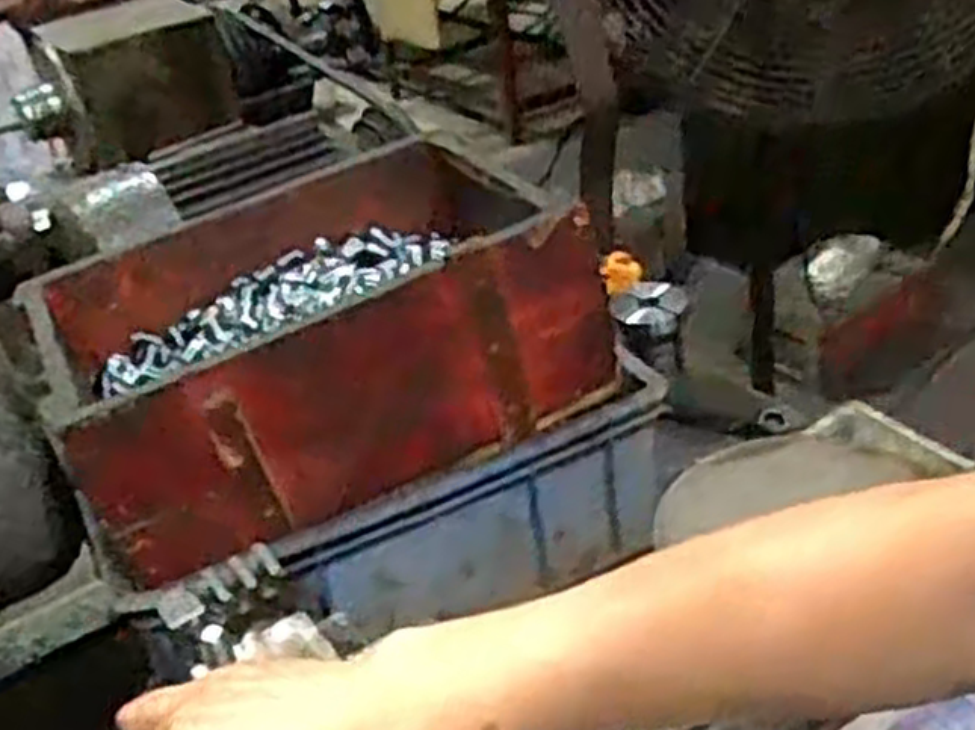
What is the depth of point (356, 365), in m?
0.752
